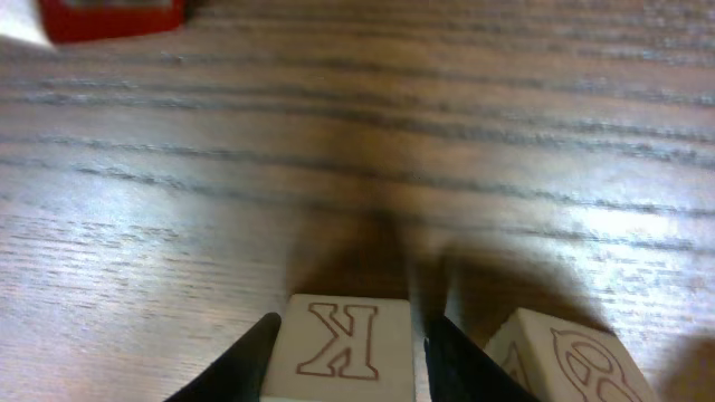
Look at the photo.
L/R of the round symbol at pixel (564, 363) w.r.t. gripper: right
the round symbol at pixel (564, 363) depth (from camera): 0.077 meters
